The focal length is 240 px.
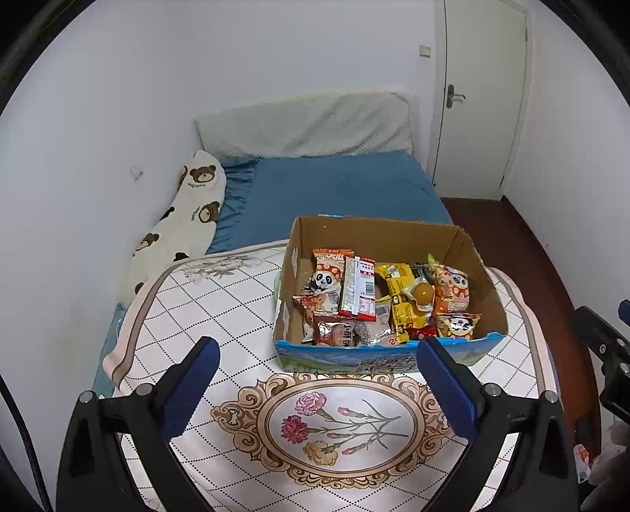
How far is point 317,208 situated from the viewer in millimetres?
1133

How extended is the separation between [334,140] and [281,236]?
827mm

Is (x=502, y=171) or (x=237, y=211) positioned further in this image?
(x=502, y=171)

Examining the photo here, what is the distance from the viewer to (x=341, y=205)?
3.692ft

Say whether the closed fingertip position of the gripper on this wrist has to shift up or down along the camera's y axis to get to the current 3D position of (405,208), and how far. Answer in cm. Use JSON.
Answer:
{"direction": "up", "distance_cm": 31.9}

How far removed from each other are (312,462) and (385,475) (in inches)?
4.37

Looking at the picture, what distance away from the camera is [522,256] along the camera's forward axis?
1397 mm

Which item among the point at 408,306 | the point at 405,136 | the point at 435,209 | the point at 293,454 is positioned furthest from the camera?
the point at 405,136

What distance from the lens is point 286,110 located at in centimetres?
129.0

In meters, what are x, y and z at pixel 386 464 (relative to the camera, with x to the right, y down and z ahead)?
(0.096, 0.283, 0.263)

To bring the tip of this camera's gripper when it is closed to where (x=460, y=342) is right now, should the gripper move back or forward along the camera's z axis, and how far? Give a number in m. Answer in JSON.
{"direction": "forward", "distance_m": 0.136}

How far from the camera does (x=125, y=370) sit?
312 mm

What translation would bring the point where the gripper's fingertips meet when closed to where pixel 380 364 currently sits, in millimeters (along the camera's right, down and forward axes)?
(82, 94, 177)

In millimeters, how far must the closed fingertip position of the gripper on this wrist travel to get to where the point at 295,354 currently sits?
177

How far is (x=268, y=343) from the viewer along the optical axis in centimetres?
37.4

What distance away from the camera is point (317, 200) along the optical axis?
117.1 centimetres

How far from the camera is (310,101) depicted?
125.6 cm

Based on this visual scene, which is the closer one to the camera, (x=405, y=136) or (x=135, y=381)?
(x=135, y=381)

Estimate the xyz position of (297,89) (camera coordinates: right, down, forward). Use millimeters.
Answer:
(-146, -1130, 1227)

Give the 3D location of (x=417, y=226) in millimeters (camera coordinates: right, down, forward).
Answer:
(181, -81, 426)

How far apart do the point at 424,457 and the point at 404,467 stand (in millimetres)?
33

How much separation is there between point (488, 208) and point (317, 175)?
1592mm

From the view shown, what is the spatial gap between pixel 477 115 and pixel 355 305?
187.5 cm

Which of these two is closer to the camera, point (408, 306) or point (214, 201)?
point (408, 306)

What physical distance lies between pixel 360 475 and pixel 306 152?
5.310 feet

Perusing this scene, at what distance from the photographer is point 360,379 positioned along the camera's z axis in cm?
34.3

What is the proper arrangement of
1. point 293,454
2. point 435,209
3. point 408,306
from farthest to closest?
point 435,209
point 408,306
point 293,454
